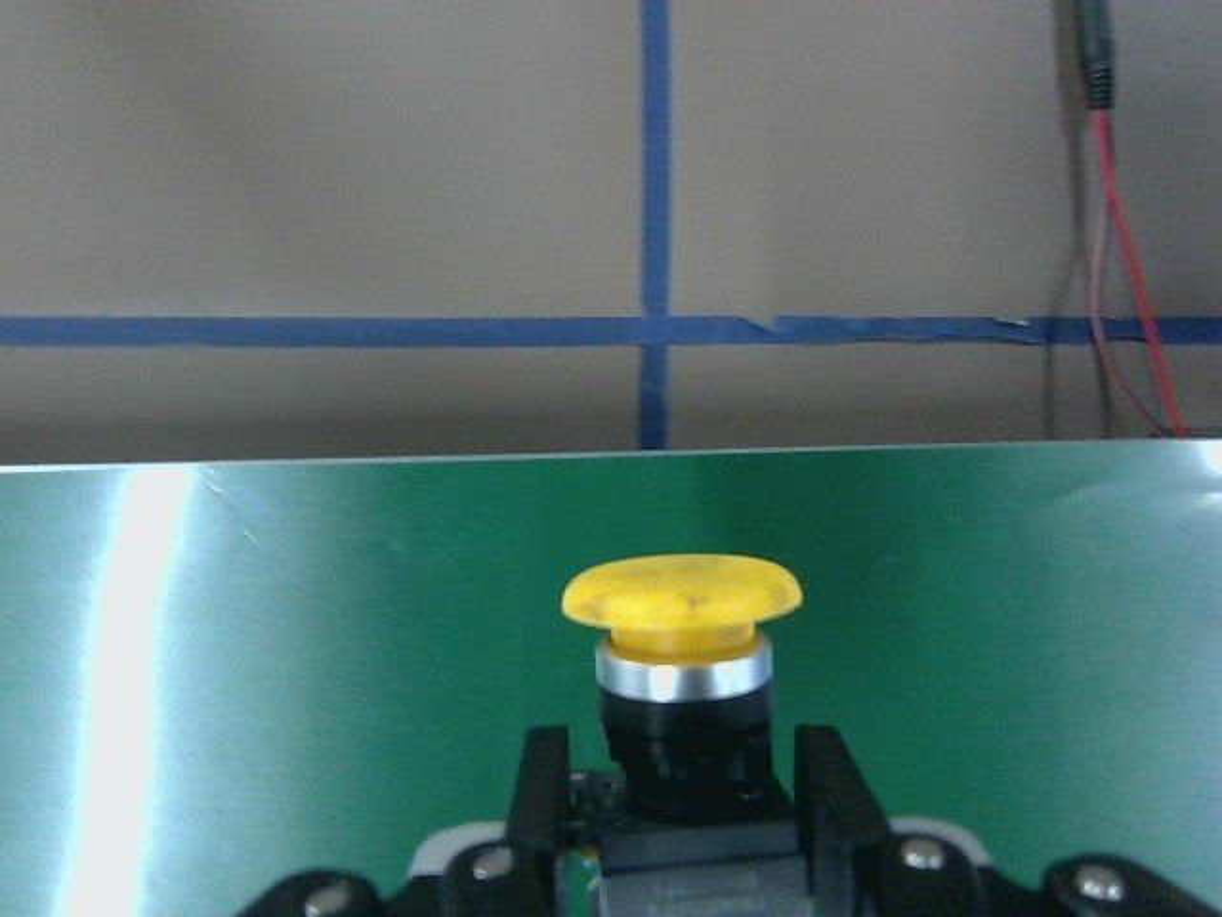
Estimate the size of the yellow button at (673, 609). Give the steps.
Real size: about 4.1 cm
Opposite edges: (564, 609), (793, 609)
Size in pixels = 793 - 564 = 229 px
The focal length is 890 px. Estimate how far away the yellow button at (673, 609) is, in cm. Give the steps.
Depth = focal length * real size / size in pixels = 890 * 4.1 / 229 = 15.9 cm
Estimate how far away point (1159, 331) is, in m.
0.327
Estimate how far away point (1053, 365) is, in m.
0.325
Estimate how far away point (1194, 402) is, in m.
0.329
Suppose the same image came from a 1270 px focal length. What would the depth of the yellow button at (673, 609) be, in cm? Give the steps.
Depth = focal length * real size / size in pixels = 1270 * 4.1 / 229 = 22.7 cm
